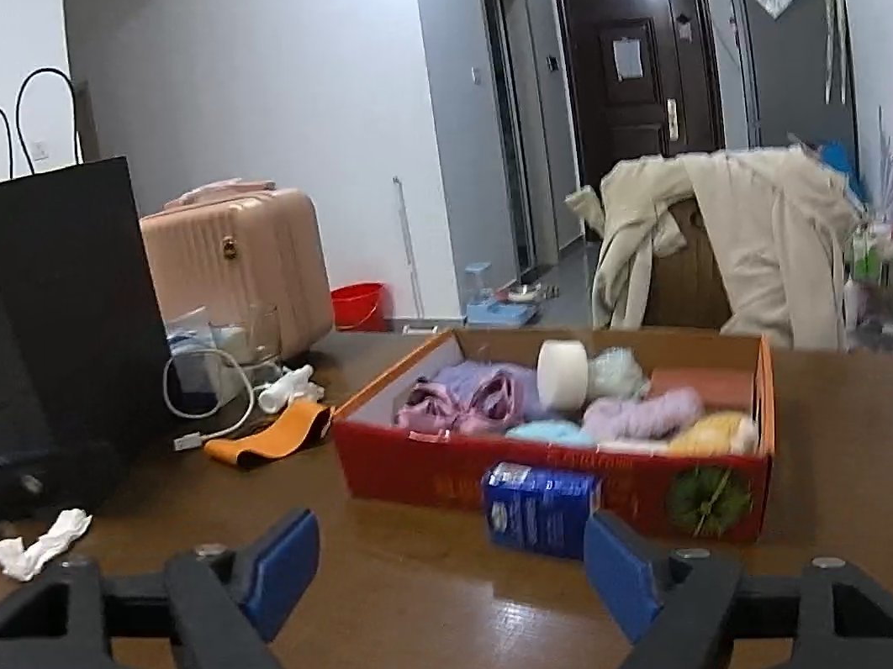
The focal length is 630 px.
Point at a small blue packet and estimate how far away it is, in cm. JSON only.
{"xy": [540, 508], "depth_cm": 39.1}
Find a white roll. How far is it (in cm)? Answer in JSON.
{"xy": [562, 374], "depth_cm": 54.1}
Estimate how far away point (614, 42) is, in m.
4.188
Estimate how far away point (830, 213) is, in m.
0.976
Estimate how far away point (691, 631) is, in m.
0.071
